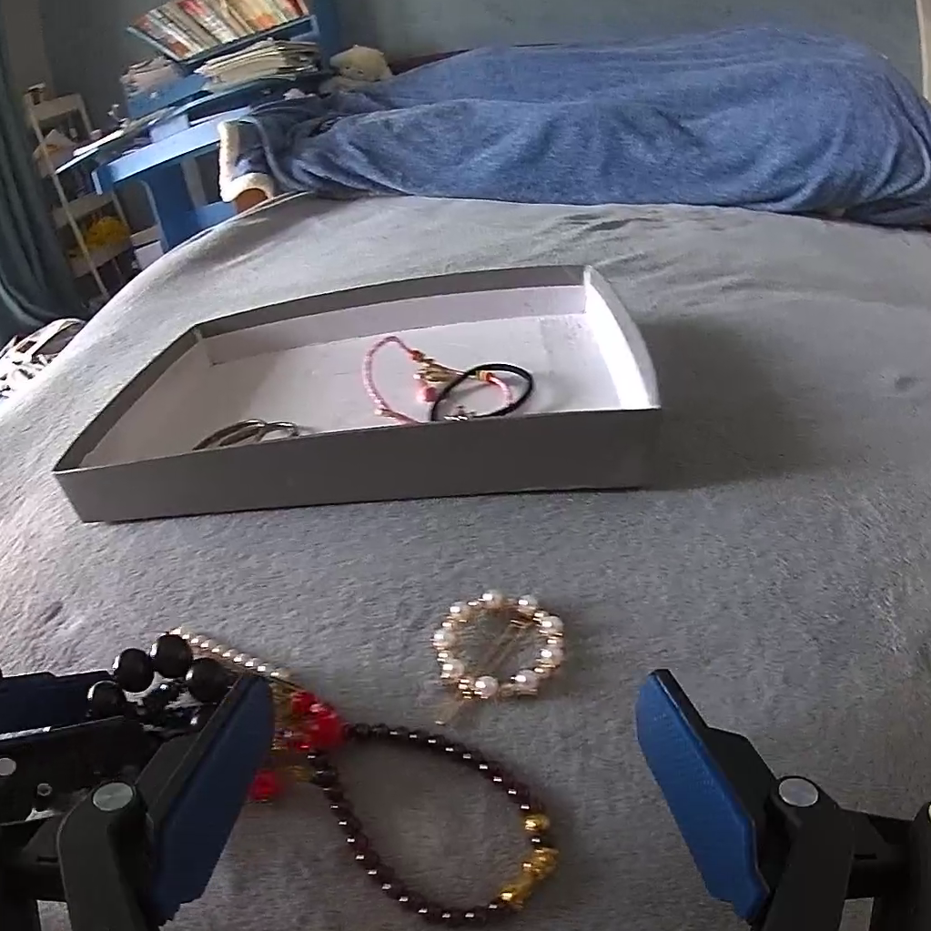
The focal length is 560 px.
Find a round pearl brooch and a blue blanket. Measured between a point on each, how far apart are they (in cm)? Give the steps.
Round pearl brooch: pixel (469, 666), depth ≈ 16.8 cm
Blue blanket: pixel (777, 120), depth ≈ 59.8 cm
Offset across the image ≈ 89.3 cm
Depth offset = 59.8 - 16.8 = 43.0 cm
Straight-line distance = √(offset across the image² + depth offset²) = √(89.3² + 43.0²) = 99.1 cm
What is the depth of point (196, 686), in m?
0.157
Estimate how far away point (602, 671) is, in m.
0.161
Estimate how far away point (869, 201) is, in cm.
57.7
